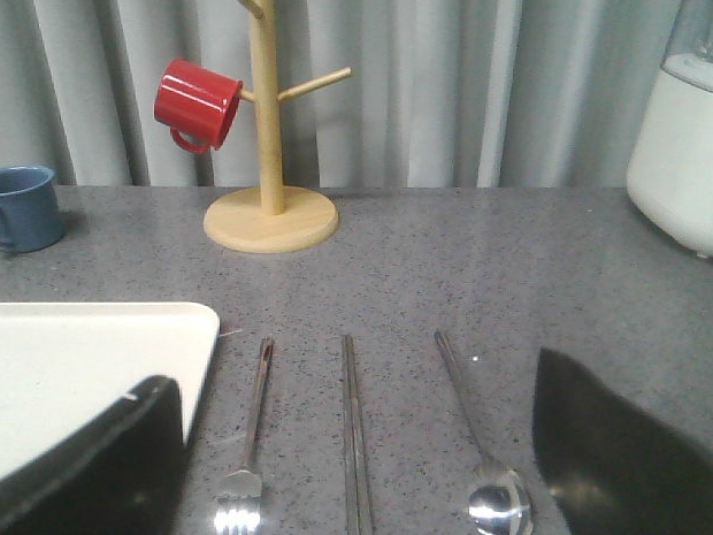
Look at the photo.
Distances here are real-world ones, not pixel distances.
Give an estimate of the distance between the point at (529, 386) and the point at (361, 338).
13.3 centimetres

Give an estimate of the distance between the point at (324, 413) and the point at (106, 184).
47.8 centimetres

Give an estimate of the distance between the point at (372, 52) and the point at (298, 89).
14.7 centimetres

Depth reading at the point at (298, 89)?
56.1 centimetres

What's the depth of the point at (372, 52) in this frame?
66.2 centimetres

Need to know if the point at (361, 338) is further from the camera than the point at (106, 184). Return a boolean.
False

